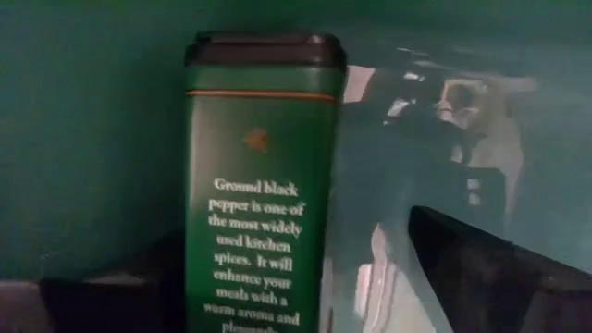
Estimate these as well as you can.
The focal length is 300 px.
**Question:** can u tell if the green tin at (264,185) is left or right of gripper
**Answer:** Left

